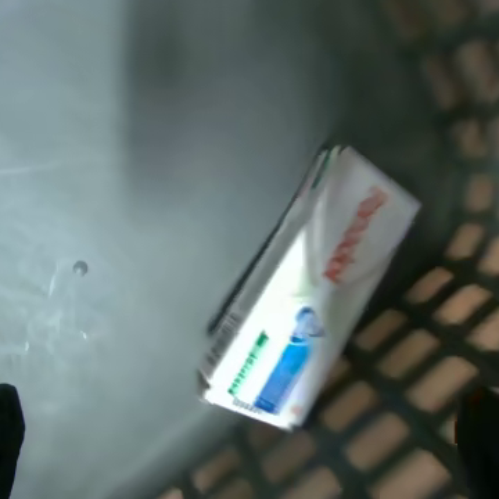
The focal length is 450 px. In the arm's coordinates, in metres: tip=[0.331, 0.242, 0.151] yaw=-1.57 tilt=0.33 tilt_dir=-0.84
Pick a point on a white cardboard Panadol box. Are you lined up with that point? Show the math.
White cardboard Panadol box: at (295, 307)
Spot straight below the gripper: (170, 259)
Offset right in the picture ~ 0.051 m
Offset up in the picture ~ -0.016 m
Picture right, in the arm's axes = (cos(yaw), sin(yaw)) = (cos(-1.57), sin(-1.57)) = (0.001, -1.000)
Picture up, in the arm's axes = (-sin(yaw), cos(yaw)) = (1.000, 0.001)
Move = offset right * picture right + offset up * picture up = 0.051 * (0.001, -1.000) + (-0.016) * (1.000, 0.001) = (-0.016, -0.051) m
Goal = tip + move = (0.331, 0.242) + (-0.016, -0.051) = (0.315, 0.191) m
Length of the move = sqrt((-0.016)**2 + (-0.051)**2) = 0.053 m
Lined up (within 0.02 m)? 0.053 >= 0.02, so no
